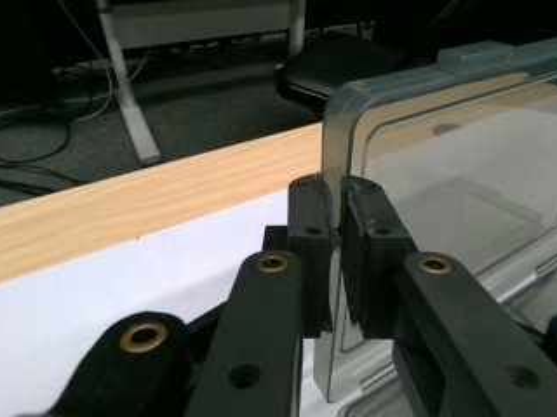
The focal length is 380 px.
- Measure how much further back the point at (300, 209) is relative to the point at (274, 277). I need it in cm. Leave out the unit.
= 2.2
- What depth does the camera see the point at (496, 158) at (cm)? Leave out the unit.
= 15.8
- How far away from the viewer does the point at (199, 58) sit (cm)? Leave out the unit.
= 192.5
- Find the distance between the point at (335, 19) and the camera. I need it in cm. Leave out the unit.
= 213.3
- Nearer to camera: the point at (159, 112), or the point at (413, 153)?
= point at (413, 153)
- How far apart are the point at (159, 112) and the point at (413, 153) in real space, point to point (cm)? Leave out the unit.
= 156.5
